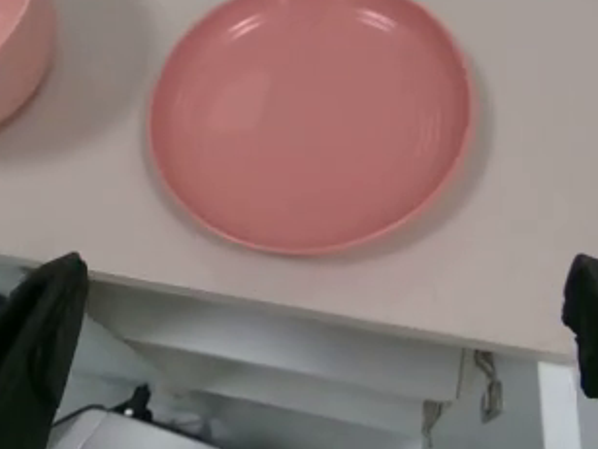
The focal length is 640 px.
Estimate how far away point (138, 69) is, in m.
0.39
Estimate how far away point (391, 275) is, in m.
0.32
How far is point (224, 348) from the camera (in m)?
0.70
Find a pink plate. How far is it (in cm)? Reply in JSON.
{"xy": [313, 96], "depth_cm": 36.2}
